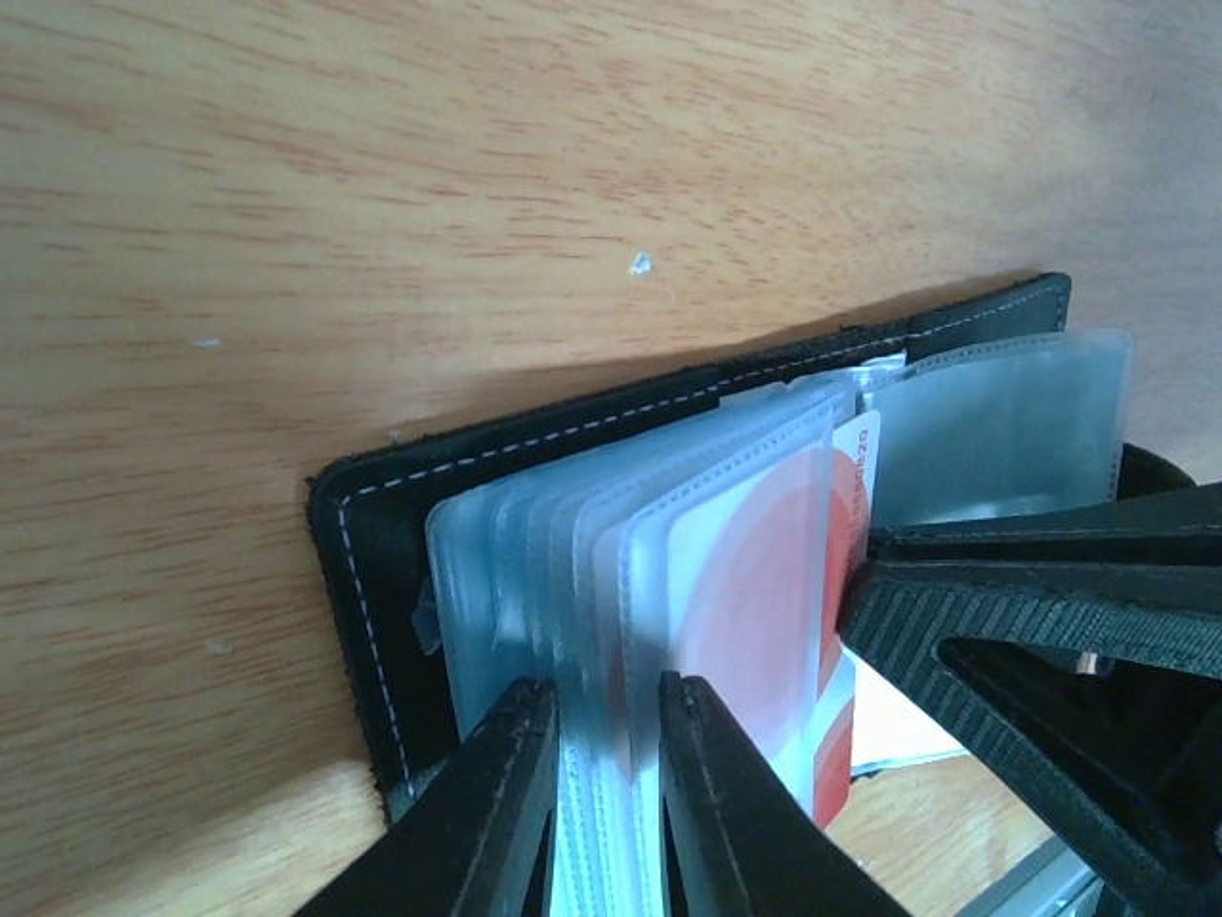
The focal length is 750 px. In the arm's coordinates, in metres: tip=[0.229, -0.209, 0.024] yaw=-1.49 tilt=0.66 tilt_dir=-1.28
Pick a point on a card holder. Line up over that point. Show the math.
Card holder: at (371, 501)
Where the gripper would land: (609, 717)
Gap right in the image ≈ -0.023 m
Gap up in the image ≈ 0.031 m
Image right, in the arm's axes = (cos(yaw), sin(yaw)) = (cos(-1.49), sin(-1.49)) = (0.081, -0.997)
Image up, in the arm's axes = (-sin(yaw), cos(yaw)) = (0.997, 0.081)
Move = gap right × image right + gap up × image up = -0.023 × (0.081, -0.997) + 0.031 × (0.997, 0.081) = (0.029, 0.025) m
Target = tip + move = (0.229, -0.209) + (0.029, 0.025) = (0.258, -0.184) m
Length of the move = √(0.029² + 0.025²) = 0.038 m
Already lined up (within 0.02 m)? 0.038 ≥ 0.02, so no
